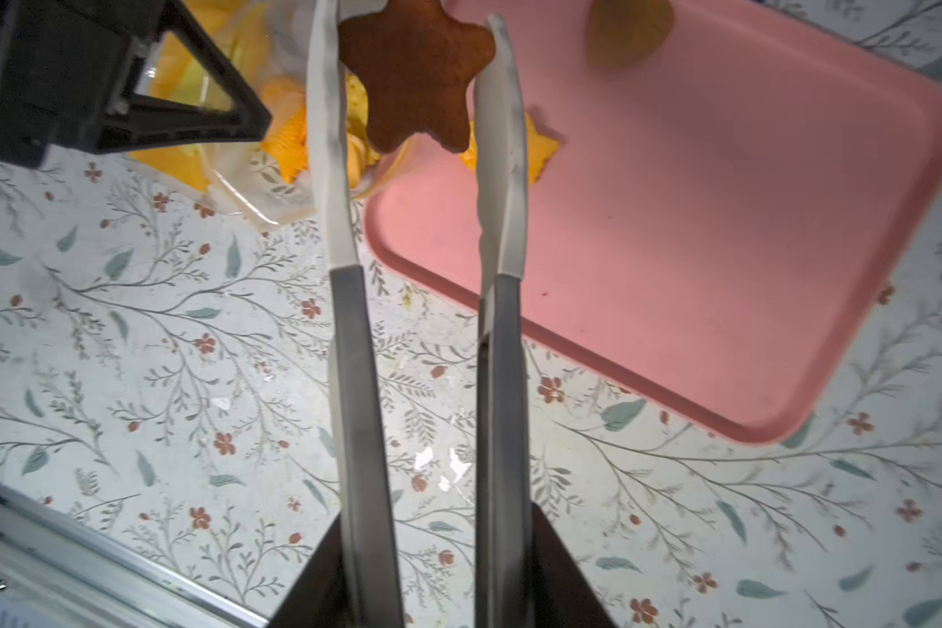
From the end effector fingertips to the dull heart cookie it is 0.271 meters.
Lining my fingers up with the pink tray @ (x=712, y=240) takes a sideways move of 0.167 meters right.
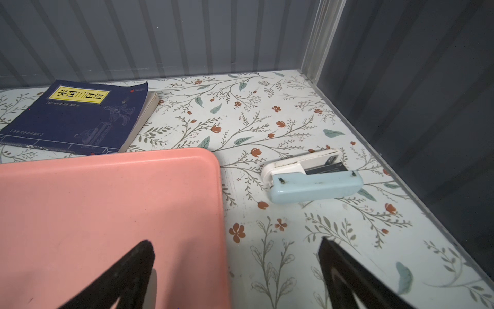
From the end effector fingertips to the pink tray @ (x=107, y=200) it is 0.170 meters.
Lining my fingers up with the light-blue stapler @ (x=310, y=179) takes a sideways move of 0.074 meters right.
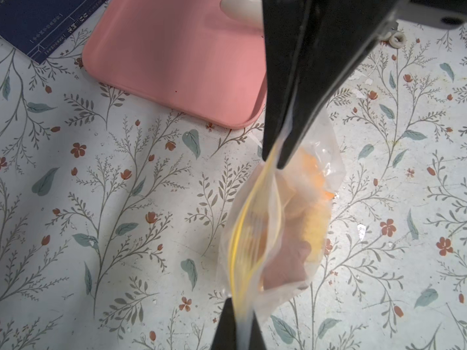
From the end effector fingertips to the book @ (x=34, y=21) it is 0.378 meters.
